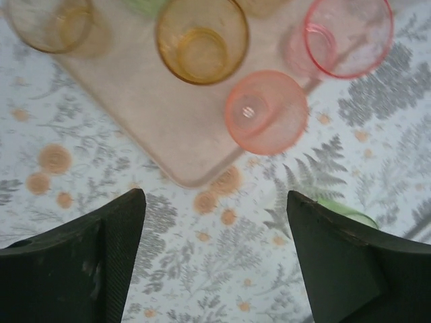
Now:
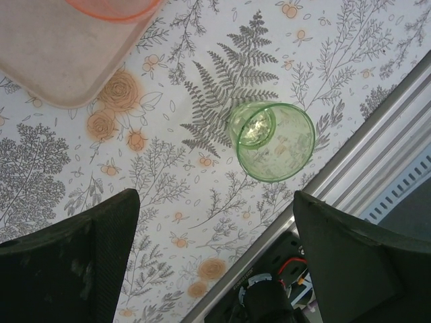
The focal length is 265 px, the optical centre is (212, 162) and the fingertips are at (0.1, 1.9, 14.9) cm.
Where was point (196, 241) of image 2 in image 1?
[258, 307]
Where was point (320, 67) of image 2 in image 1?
[380, 178]
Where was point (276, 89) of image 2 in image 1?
[343, 191]
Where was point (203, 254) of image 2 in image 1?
[260, 320]
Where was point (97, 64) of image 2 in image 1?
[214, 159]
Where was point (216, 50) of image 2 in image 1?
[302, 159]
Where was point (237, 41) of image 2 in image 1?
[318, 153]
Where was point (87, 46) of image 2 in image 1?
[210, 147]
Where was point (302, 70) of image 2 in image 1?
[365, 179]
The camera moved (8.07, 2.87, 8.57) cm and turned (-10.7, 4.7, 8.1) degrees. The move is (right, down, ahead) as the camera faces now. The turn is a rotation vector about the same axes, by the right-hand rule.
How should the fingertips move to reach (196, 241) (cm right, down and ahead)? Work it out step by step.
Same point in image 1: (258, 307)
Lens distortion: small
Without the rotation = (258, 307) rotated by (10.7, -4.7, -8.1) degrees = (248, 241)
Disparity in x = 248 - 196 = 52 px
Pixels from centre = 248 - 212 = 36 px
Depth = (focal length × move right - pixels from centre × move ahead) / disparity = (265 × 8.07 - 36 × 8.57) / 52 = (2138.55 - 308.52) / 52 = 1830.03 / 52 = 35.2 cm
Right of the camera = (x - centre x) × depth / focal length = (196 - 212) × 35.2 / 265 = -2.1 cm
Down from the camera = (y - centre y) × depth / focal length = (241 - 162) × 35.2 / 265 = 10.5 cm
From the fingertips = (right, down, depth) - fingertips = (-2.1, 10.5, 35.2) - (0.1, 1.9, 14.9) = (-2.2, 8.6, 20.3) cm
If I closed now, would that point be between the fingertips? no
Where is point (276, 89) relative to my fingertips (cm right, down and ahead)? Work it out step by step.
Same point in image 1: (343, 191)
Lens distortion: small
Without the rotation = (343, 191) rotated by (10.7, -4.7, -8.1) degrees = (317, 125)
Disparity in x = 317 - 276 = 41 px
Pixels from centre = 317 - 212 = 105 px
Depth = (focal length × move right - pixels from centre × move ahead) / disparity = (265 × 8.07 - 105 × 8.57) / 41 = (2138.55 - 899.85) / 41 = 1238.7 / 41 = 30.2 cm
Right of the camera = (x - centre x) × depth / focal length = (276 - 212) × 30.2 / 265 = 7.3 cm
Down from the camera = (y - centre y) × depth / focal length = (89 - 162) × 30.2 / 265 = -8.3 cm
From the fingertips = (right, down, depth) - fingertips = (7.3, -8.3, 30.2) - (0.1, 1.9, 14.9) = (7.2, -10.2, 15.3) cm
If I closed now, would that point be between the fingertips? no
